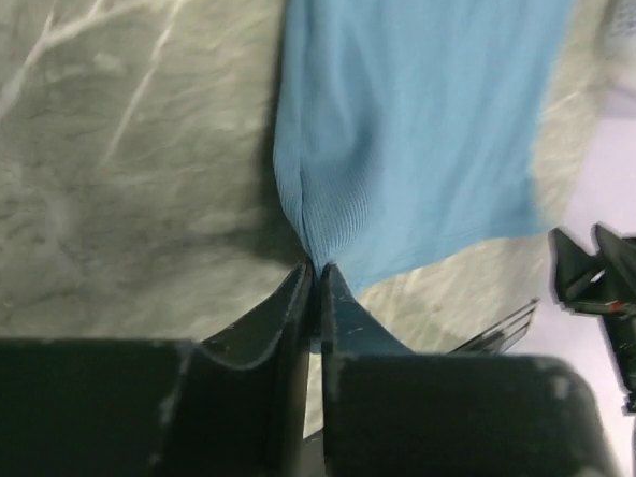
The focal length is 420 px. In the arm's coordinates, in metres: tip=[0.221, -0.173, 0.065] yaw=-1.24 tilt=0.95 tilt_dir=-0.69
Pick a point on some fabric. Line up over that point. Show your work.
Fabric: at (417, 63)
Spot straight below the gripper: (225, 226)
Offset right in the picture ≈ 0.136 m
Offset up in the picture ≈ 0.059 m
Picture right, in the arm's axes = (cos(yaw), sin(yaw)) = (cos(-1.24), sin(-1.24)) = (0.325, -0.946)
Picture up, in the arm's axes = (-sin(yaw), cos(yaw)) = (0.946, 0.325)
Move = offset right × picture right + offset up × picture up = 0.136 × (0.325, -0.946) + 0.059 × (0.946, 0.325) = (0.100, -0.109) m
New position = tip + move = (0.221, -0.173) + (0.100, -0.109) = (0.321, -0.282) m
Length of the move = √(0.100² + (-0.109)²) = 0.148 m
Lined up already (within 0.02 m)? 0.148 ≥ 0.02, so no
